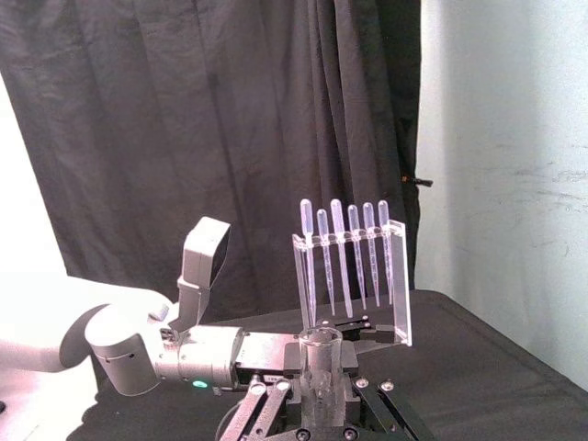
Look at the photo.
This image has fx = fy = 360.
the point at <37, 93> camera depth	1135 mm.
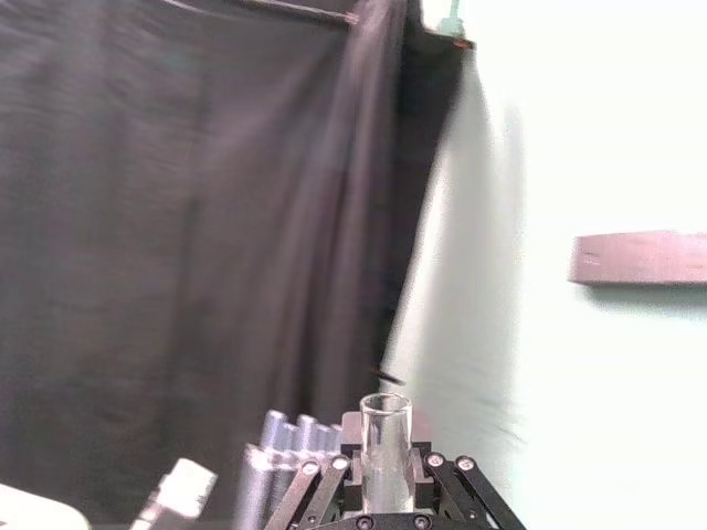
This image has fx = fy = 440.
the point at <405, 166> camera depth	1258 mm.
